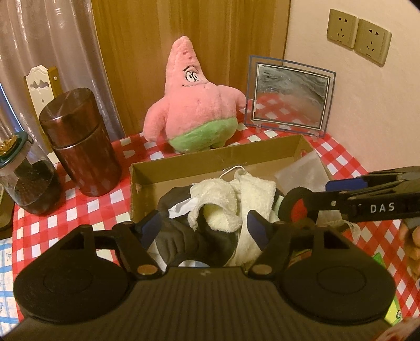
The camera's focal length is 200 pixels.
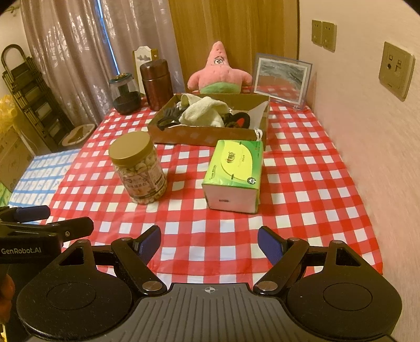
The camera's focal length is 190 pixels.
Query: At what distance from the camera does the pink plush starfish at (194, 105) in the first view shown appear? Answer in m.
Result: ~0.340 meters
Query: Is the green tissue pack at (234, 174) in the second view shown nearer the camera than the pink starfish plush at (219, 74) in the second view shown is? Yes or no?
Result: Yes
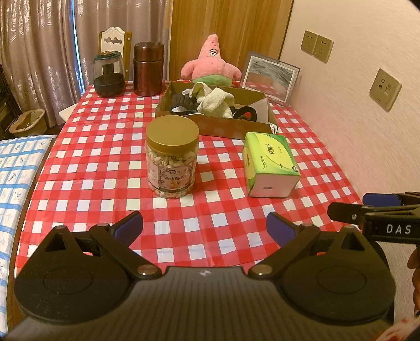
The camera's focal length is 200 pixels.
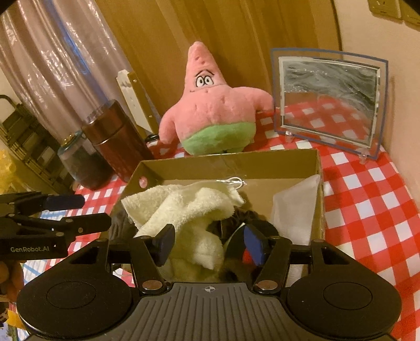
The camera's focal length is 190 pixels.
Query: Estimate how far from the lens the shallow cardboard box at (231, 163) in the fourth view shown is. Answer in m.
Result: ~0.324 meters
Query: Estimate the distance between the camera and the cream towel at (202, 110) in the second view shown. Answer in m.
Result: ~0.495 meters
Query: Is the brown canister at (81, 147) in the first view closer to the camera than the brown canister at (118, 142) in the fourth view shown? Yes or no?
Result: Yes
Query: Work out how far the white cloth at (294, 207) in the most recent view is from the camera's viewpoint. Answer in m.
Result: ~0.221 meters
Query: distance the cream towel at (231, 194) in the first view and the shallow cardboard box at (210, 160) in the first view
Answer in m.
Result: ~0.140 meters
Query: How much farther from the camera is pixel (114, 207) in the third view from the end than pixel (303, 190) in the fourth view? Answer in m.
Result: 0.209 meters
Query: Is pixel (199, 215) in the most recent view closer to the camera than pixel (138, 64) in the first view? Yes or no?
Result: Yes
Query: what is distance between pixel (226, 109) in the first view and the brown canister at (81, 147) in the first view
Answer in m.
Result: ~0.273 meters
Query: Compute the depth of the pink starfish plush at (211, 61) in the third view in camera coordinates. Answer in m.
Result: ~0.644 meters
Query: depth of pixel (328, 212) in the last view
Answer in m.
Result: ~0.250 meters
